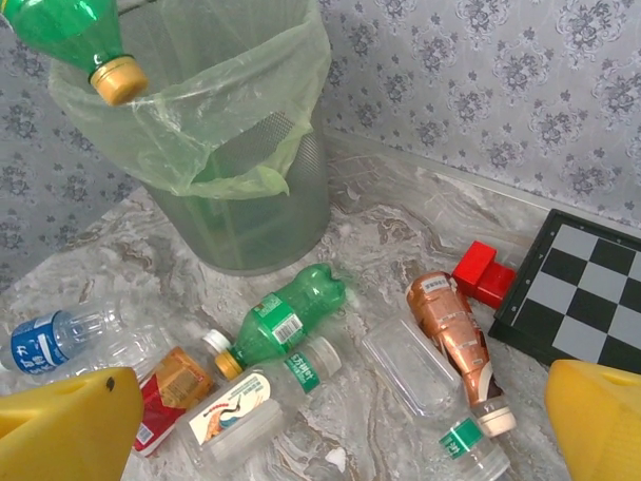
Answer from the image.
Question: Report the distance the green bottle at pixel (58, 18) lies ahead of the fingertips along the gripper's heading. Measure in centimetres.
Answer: Roughly 17.6 cm ahead of the tips.

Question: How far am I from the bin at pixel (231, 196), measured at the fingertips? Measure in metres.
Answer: roughly 0.341 m

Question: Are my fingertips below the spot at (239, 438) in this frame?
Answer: No.

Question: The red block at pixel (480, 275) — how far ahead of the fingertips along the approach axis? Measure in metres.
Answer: 0.337 m forward.

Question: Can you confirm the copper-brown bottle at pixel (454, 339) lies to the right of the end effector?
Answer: Yes.

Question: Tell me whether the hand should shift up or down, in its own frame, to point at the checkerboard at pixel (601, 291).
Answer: In the gripper frame, pointing straight at the checkerboard at pixel (601, 291) requires the gripper to move down.

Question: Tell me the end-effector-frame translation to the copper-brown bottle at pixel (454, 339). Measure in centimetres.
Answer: Move the gripper 11.4 cm to the right, 19.9 cm down and 24.9 cm forward.

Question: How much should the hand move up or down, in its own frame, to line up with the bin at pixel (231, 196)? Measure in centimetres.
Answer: In the gripper frame, the vertical correction needed to align with the bin at pixel (231, 196) is 7.4 cm down.

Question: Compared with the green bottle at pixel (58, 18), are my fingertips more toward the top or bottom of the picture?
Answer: The fingertips are closer to the bottom edge than the green bottle at pixel (58, 18).

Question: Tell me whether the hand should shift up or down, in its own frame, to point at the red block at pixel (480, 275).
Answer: To aim directly at the red block at pixel (480, 275), the end effector must shift, in its own frame, down.

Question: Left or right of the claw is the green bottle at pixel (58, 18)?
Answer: Going by the photo, left.

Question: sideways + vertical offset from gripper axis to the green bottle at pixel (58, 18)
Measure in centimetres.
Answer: The alignment correction needed for the green bottle at pixel (58, 18) in the end effector's frame is 15.0 cm to the left and 8.0 cm up.

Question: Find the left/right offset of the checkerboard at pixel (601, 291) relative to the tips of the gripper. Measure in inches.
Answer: Should be 10.9 in to the right.

